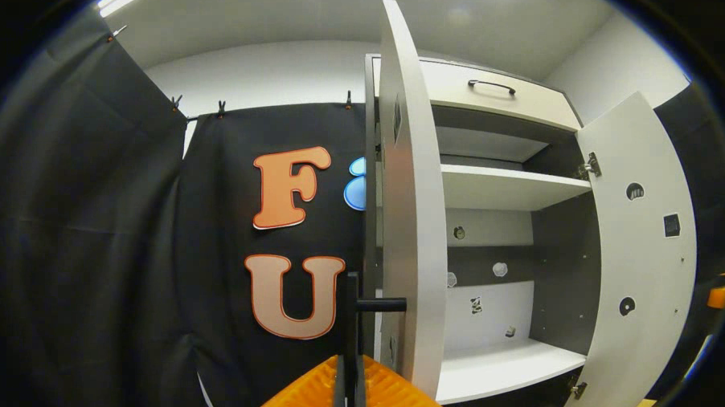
Comparing how far the spot at pixel (x=430, y=152) and the spot at pixel (x=522, y=149) are from the camera, the nearer is the spot at pixel (x=430, y=152).
The estimated depth of the spot at pixel (x=497, y=378) from the camera is 0.328 metres.
Along the camera's viewing axis, the spot at pixel (x=208, y=297) is 0.732 metres out.
A straight line from the spot at pixel (x=430, y=152) to the spot at pixel (x=250, y=93) would be 1.453 metres long.
The depth of the spot at pixel (x=240, y=83) is 1.272 metres.
From where the picture was taken, the spot at pixel (x=464, y=113) is about 0.439 metres away.
The estimated depth of the spot at pixel (x=250, y=93) from the camera is 1.244 metres.
